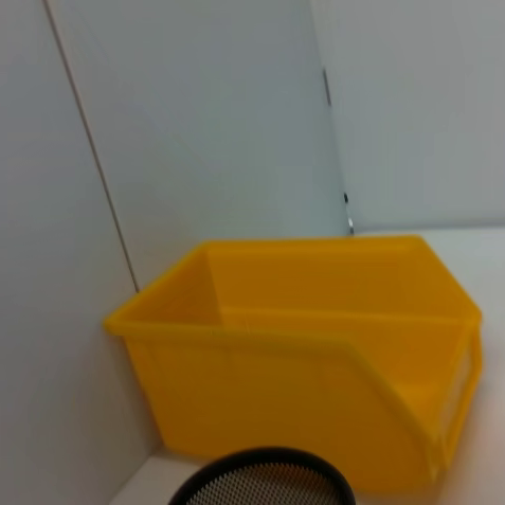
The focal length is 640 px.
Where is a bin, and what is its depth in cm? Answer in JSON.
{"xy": [317, 356], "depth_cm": 36.4}
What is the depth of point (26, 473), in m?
0.398
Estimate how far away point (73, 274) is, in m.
0.428
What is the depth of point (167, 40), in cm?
51.1
